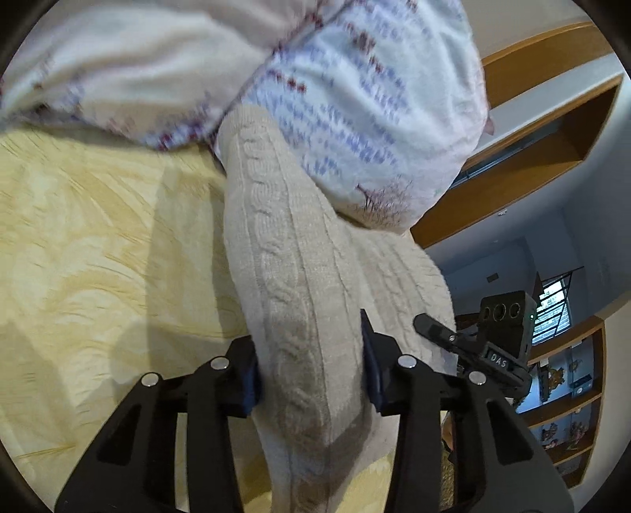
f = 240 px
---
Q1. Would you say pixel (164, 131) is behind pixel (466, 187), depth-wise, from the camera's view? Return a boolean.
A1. False

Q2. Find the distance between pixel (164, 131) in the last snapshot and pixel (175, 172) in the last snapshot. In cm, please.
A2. 3.7

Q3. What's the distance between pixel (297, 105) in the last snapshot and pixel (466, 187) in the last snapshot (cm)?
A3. 167.9

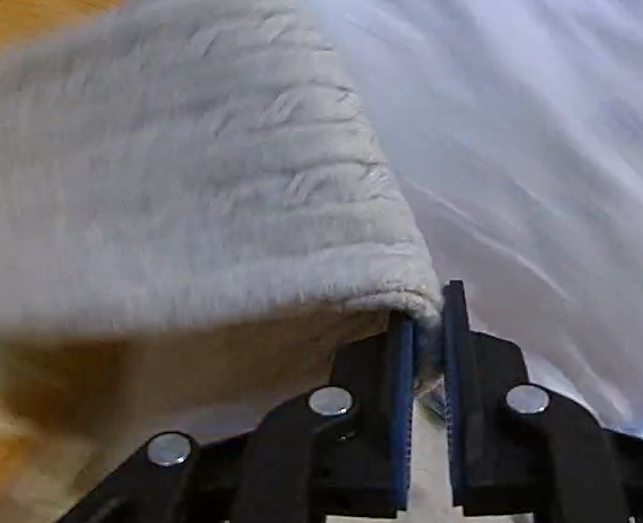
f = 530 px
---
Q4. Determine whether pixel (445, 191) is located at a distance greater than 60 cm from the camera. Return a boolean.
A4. False

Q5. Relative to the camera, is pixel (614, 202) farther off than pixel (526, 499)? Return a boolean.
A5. True

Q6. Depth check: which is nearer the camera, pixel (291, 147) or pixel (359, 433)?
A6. pixel (359, 433)

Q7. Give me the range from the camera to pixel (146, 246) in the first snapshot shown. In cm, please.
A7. 13.0

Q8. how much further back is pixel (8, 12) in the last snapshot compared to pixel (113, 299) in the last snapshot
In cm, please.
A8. 9.1

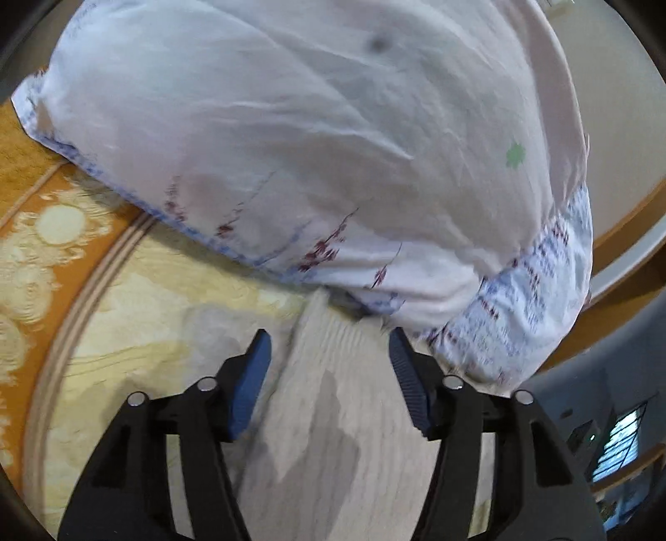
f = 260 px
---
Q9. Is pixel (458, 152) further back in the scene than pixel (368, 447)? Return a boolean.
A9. False

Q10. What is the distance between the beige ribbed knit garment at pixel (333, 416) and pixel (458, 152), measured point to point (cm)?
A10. 19.8

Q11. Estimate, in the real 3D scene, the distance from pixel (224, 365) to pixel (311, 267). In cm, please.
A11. 11.1

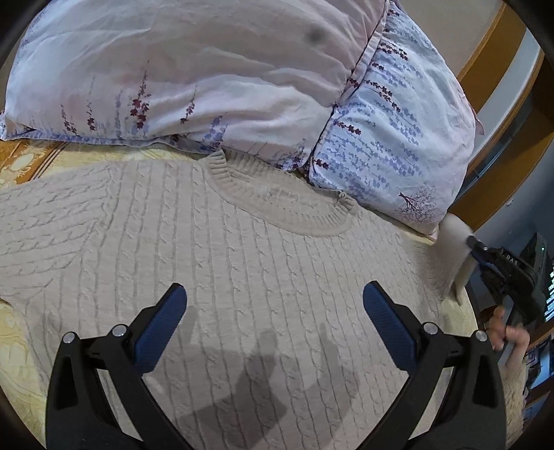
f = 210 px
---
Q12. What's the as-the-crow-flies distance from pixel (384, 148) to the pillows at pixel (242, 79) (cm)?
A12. 21.6

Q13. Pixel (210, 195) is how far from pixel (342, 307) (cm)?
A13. 17.4

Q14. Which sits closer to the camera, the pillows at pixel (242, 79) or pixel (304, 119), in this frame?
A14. pillows at pixel (242, 79)

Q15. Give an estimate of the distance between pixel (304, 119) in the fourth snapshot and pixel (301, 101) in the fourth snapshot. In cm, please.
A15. 2.4

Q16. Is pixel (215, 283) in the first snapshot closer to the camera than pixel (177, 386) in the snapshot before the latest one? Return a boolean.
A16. False

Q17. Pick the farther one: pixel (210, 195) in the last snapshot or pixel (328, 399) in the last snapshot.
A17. pixel (210, 195) in the last snapshot

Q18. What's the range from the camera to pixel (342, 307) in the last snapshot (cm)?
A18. 19.4

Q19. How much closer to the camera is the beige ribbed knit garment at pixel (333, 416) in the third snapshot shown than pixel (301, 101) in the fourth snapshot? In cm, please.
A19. 5.4

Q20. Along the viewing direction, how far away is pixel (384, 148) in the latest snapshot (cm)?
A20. 26.9

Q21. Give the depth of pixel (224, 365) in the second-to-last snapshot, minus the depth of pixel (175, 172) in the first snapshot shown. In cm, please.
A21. -7.7

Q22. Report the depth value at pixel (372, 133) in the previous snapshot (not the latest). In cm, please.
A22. 10.9

